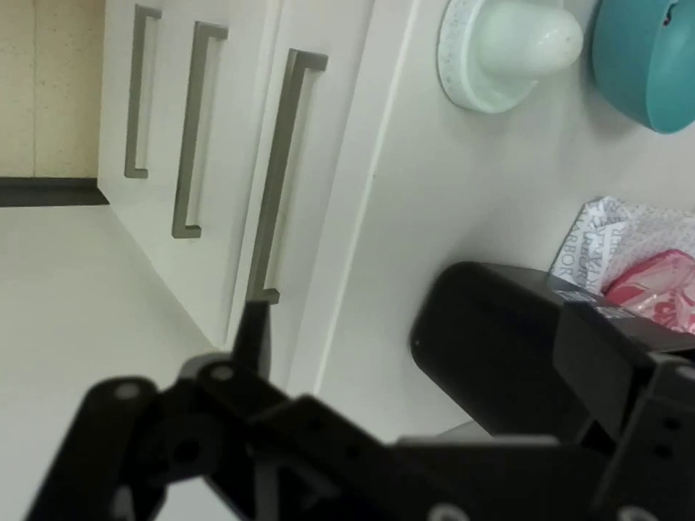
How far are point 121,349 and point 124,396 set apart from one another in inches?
25.76

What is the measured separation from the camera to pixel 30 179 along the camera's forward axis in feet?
3.485

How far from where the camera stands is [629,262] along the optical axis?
1.967 ft

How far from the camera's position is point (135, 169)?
774 millimetres

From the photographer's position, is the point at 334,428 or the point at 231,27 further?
the point at 231,27

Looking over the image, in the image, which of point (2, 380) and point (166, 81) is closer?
point (2, 380)

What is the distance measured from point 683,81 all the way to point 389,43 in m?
0.346

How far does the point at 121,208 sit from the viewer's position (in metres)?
0.967

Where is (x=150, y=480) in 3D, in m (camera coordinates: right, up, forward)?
(-0.041, -0.046, 0.108)

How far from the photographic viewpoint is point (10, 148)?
103.3 centimetres

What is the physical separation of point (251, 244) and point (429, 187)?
8.93 inches

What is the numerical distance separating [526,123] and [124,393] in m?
0.423

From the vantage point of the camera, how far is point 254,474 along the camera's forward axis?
0.097 metres

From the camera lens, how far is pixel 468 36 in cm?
33.7

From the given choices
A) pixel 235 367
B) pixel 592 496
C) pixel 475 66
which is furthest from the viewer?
pixel 475 66

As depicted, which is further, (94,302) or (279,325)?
(94,302)

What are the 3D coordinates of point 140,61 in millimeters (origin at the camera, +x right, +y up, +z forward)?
(-290, 278, 726)

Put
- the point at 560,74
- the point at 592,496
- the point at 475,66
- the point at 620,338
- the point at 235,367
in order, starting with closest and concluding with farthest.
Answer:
the point at 592,496 < the point at 235,367 < the point at 620,338 < the point at 475,66 < the point at 560,74

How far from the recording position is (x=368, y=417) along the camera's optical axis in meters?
0.506

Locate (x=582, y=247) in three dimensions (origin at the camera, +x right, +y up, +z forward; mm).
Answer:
(240, 14, 565)

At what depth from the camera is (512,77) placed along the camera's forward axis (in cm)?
36.9

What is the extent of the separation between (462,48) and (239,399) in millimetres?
301

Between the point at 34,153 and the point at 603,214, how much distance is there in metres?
1.052
